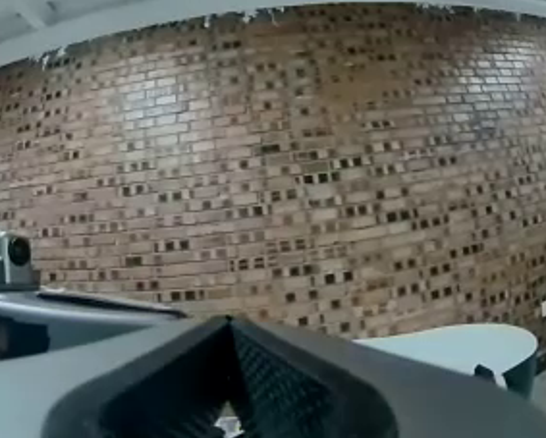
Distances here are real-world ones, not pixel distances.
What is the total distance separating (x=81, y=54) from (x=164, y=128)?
825mm

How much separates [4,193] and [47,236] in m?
0.434

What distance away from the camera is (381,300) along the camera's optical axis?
138.6 centimetres

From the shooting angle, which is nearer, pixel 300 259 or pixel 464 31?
pixel 300 259

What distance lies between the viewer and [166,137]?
138.8cm

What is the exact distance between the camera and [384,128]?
146.3 centimetres

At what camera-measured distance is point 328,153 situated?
1429 millimetres

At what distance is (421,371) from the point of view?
0.239 feet

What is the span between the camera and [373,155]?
1445 mm

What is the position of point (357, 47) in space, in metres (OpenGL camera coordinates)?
(0.518, 0.974, -1.502)

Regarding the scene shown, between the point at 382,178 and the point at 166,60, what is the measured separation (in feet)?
4.408

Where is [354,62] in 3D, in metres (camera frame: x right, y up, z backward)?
(0.478, 0.862, -1.489)

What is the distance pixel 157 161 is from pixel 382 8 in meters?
1.687

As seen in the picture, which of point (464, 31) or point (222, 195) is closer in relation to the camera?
point (222, 195)

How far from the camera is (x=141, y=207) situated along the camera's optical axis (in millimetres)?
1348

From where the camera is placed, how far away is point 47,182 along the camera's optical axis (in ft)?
4.346

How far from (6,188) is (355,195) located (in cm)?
196.9

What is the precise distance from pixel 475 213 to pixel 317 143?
947 mm

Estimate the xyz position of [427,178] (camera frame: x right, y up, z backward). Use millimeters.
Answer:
(810, 193, -1455)

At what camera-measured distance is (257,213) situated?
1382 millimetres
